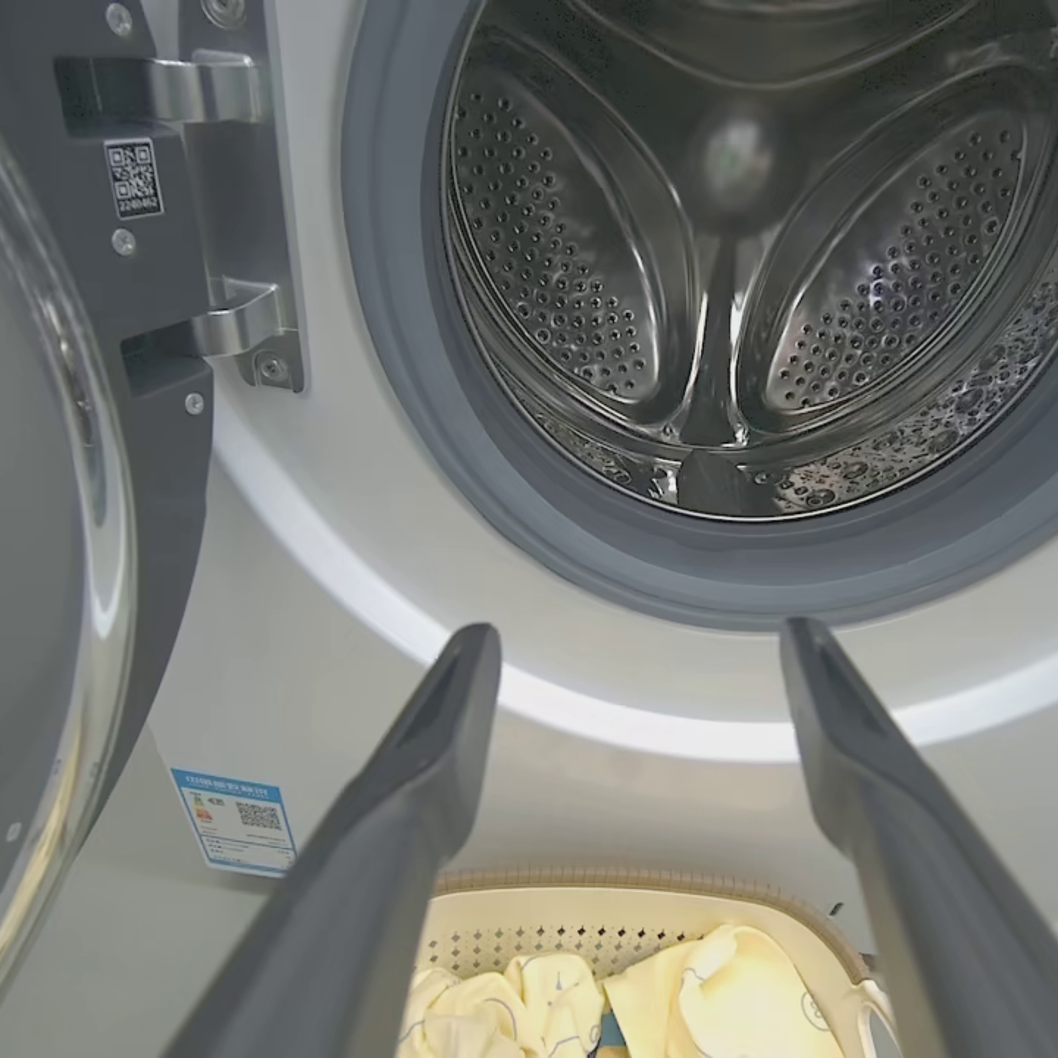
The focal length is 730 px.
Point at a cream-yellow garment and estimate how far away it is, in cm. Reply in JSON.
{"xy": [714, 1001], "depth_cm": 33.9}
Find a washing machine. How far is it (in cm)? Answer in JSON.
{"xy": [282, 335], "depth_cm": 24.9}
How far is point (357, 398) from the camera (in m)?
0.267
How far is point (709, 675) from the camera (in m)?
0.352
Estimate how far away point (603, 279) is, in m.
0.522
